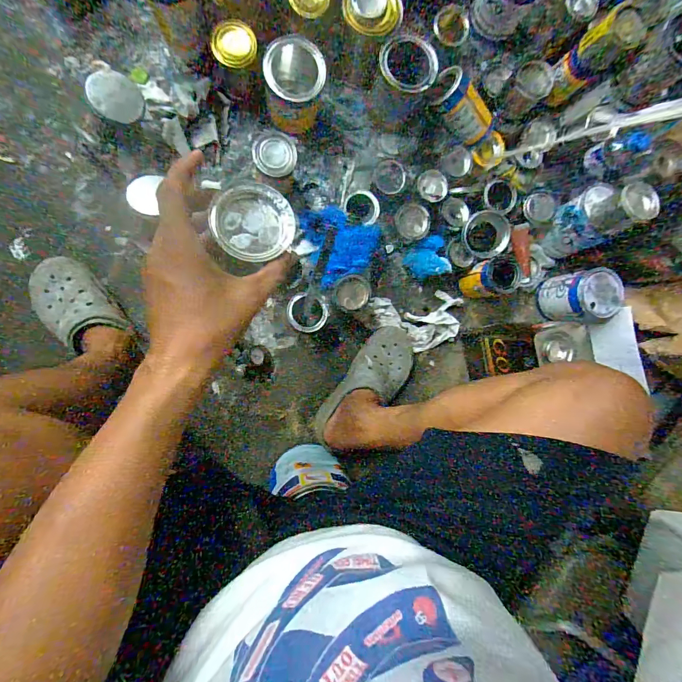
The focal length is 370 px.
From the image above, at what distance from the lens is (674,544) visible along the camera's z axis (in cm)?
61.7

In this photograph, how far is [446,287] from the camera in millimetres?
817

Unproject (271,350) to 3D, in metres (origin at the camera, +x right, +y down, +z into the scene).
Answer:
(-0.146, 0.020, 0.780)

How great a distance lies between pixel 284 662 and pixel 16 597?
17.1cm

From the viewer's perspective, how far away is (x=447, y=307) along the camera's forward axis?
82.9cm

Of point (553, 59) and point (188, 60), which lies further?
point (553, 59)

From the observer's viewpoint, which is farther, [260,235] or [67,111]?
[67,111]

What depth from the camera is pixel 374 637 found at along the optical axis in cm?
27.6

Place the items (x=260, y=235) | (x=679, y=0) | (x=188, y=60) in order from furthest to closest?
(x=679, y=0), (x=188, y=60), (x=260, y=235)

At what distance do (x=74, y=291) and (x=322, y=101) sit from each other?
1.942 feet

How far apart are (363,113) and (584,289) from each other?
573 millimetres

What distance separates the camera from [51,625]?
231 millimetres

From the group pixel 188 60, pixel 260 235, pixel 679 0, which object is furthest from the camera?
pixel 679 0

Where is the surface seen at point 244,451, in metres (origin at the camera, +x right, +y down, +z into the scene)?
(-0.195, 0.222, 0.746)

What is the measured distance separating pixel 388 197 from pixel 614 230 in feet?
1.394

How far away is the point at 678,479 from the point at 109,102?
4.091ft

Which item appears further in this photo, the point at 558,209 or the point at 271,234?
the point at 558,209

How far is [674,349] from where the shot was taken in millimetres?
745

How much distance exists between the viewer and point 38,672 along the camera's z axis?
0.219m

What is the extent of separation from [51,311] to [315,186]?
21.57 inches

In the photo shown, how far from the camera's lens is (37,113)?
27.44 inches

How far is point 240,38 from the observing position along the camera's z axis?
605 mm

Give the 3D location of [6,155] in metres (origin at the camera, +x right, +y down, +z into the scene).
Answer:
(-0.621, -0.343, 0.686)
